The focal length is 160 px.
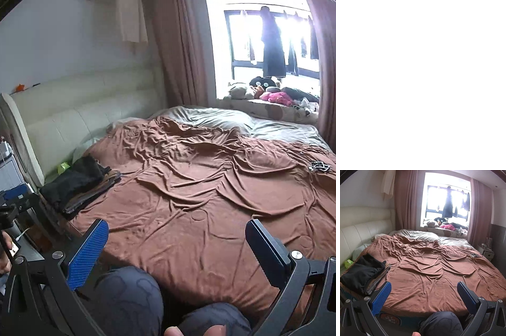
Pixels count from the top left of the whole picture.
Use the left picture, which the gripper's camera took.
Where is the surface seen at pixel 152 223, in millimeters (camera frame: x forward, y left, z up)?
(476, 48, -162)

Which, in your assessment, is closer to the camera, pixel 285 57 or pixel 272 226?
pixel 272 226

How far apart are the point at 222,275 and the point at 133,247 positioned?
230 millimetres

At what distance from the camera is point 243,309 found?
19.6cm

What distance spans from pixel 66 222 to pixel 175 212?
1.292 feet

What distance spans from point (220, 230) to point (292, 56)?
2.19 m

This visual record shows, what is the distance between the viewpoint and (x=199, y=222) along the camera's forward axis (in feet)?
1.48

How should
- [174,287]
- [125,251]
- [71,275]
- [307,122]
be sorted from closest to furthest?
[71,275] → [174,287] → [125,251] → [307,122]

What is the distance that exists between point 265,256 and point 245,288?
0.862ft

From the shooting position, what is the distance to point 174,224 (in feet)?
1.51

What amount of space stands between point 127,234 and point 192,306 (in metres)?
0.27

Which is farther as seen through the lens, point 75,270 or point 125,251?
point 125,251

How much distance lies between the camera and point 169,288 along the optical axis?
0.926 ft

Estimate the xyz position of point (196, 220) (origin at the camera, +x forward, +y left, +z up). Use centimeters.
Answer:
(46.2, -7.9, -14.9)

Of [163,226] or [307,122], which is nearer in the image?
[163,226]

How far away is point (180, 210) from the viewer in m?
0.51

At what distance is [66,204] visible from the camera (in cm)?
53.5

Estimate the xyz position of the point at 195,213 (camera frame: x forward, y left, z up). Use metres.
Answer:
(0.487, -0.081, -0.134)

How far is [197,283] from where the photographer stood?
27.7 cm

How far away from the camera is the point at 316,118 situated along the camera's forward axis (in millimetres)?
1016

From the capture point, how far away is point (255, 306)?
0.627 feet

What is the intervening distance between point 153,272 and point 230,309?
18.7 cm

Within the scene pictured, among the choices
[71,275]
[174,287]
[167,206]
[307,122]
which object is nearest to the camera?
[71,275]
